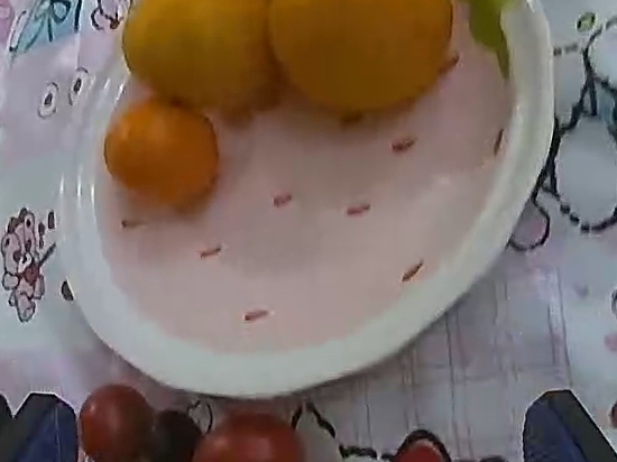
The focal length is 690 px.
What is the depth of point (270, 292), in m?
0.240
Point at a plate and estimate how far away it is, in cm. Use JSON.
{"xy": [337, 236], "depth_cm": 23.8}
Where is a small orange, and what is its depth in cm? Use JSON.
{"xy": [162, 155], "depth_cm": 24.5}
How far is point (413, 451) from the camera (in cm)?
19.8
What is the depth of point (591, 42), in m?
0.197
